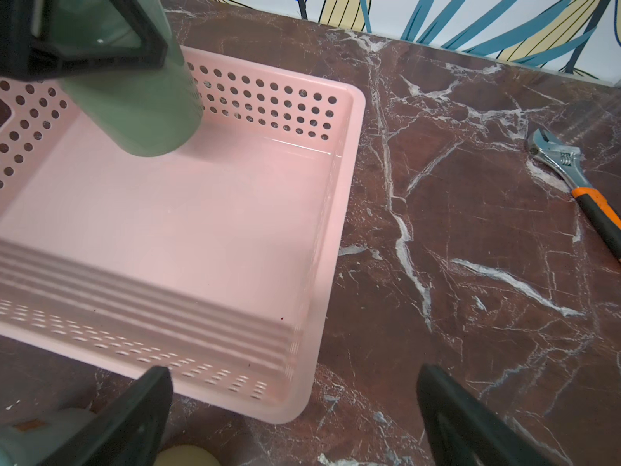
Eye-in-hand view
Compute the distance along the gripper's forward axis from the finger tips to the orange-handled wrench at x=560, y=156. roughly 0.263 m
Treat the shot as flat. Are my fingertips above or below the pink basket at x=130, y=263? below
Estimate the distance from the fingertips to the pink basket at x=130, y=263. roughly 0.225 m
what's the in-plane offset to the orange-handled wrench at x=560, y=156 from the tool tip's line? right 0.324 m; up 0.020 m
